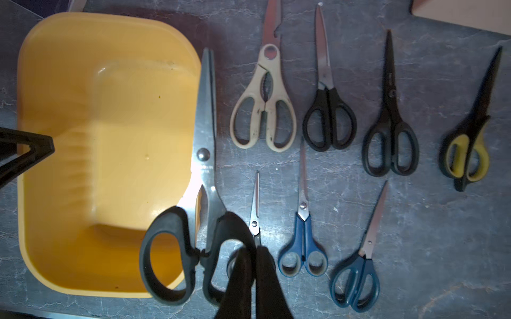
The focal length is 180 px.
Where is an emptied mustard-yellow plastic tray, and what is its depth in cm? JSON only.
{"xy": [105, 155], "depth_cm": 22.5}
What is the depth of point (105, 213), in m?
0.230
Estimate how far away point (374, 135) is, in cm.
24.0
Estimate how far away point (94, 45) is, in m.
0.188
